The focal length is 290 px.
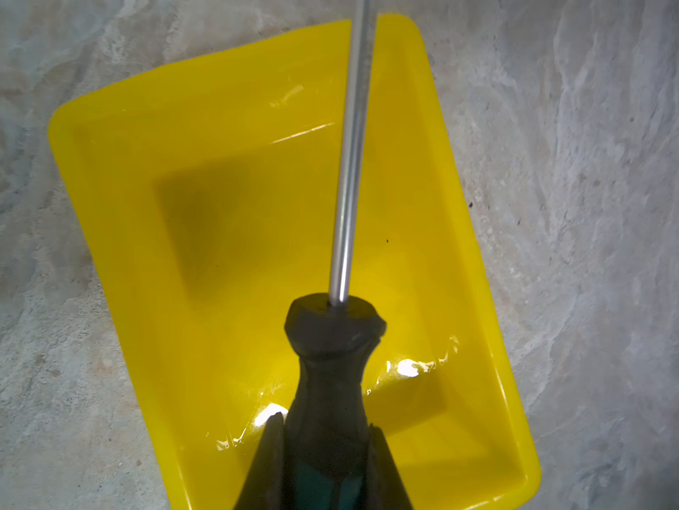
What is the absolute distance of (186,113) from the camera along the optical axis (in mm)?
155

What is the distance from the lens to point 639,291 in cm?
24.5

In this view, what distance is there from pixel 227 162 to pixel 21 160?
0.442 feet

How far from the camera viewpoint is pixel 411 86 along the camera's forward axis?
158 mm

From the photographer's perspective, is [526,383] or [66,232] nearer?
[66,232]

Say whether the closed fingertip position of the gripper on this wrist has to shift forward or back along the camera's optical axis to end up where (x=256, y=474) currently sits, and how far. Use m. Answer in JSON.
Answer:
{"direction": "back", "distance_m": 0.035}

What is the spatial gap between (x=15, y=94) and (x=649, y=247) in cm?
47.8

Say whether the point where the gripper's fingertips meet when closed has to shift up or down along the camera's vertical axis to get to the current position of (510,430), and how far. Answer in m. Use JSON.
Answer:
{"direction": "down", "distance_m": 0.035}

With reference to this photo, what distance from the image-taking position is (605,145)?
0.786 ft

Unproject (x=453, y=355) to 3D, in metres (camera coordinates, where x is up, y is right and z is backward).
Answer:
(-0.063, 0.075, -0.193)

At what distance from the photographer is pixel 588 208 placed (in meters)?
0.238

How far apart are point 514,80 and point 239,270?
0.245m

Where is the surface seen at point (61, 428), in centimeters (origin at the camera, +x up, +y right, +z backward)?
(-11.1, -19.0, -18.1)

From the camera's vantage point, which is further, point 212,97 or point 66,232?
point 66,232

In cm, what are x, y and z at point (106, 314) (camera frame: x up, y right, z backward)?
(-3.8, -16.0, -18.6)

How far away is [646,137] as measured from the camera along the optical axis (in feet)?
0.803

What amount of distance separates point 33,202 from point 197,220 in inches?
4.23

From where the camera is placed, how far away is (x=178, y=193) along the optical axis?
18.9 centimetres

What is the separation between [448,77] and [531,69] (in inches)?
2.61

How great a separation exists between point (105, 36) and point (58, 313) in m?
0.176

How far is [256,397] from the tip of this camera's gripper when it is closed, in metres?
0.124

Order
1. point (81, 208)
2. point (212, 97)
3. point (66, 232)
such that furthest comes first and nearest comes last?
point (66, 232) > point (212, 97) > point (81, 208)

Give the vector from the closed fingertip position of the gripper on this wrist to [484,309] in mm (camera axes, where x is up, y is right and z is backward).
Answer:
(25, 84, -65)

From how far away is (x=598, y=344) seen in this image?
0.786ft

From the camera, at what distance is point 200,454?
0.144 metres

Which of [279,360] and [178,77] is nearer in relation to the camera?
[178,77]

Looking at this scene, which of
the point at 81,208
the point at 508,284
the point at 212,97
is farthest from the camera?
the point at 508,284
